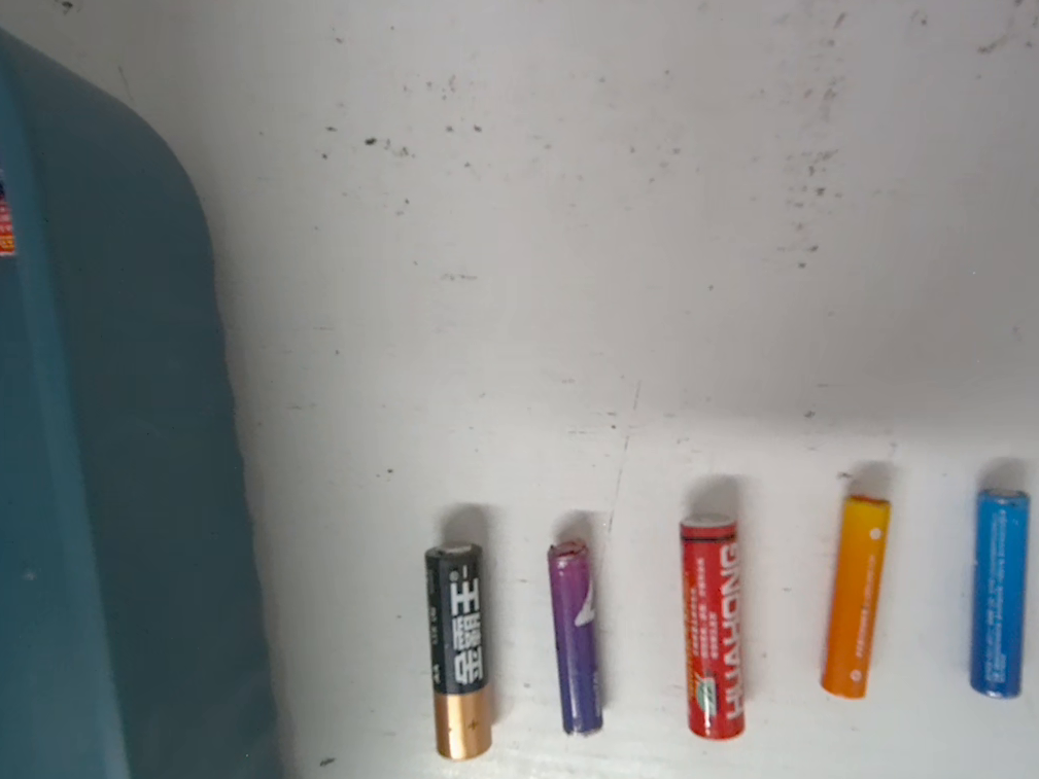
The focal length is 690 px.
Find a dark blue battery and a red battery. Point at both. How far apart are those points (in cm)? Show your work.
Dark blue battery: pixel (1000, 505), depth ~ 14.9 cm
Red battery: pixel (712, 561), depth ~ 15.3 cm
Difference in the image plane ~ 6.2 cm
Depth difference = 15.3 - 14.9 = 0.4 cm
Straight-line distance = sqrt(difference in the image plane**2 + depth difference**2) = sqrt(6.2**2 + 0.4**2) = 6.2 cm
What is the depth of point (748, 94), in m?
0.153
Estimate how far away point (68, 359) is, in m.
0.110
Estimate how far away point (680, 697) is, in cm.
17.1
